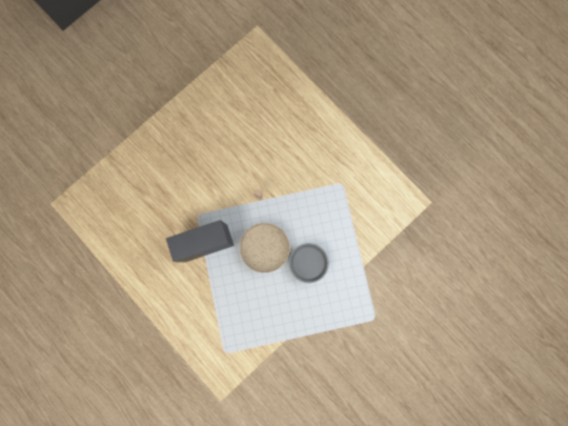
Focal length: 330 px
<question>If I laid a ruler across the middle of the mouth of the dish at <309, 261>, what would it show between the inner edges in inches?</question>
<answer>4.0 inches.</answer>
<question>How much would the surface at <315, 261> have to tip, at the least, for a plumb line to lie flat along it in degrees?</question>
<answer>90°.</answer>
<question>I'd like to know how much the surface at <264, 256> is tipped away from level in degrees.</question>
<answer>0°.</answer>
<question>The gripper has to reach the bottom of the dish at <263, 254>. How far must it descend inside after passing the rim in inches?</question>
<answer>0.7 inches.</answer>
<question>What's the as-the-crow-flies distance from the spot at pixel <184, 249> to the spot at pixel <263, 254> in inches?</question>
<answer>8.6 inches.</answer>
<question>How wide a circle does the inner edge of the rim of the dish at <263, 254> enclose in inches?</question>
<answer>5.4 inches.</answer>
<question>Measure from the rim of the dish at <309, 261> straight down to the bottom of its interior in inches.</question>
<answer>0.7 inches.</answer>
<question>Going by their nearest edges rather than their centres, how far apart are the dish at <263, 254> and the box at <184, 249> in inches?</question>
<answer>0.7 inches.</answer>
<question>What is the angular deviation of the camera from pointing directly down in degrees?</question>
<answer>10°.</answer>
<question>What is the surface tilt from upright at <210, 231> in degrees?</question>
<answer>90°.</answer>
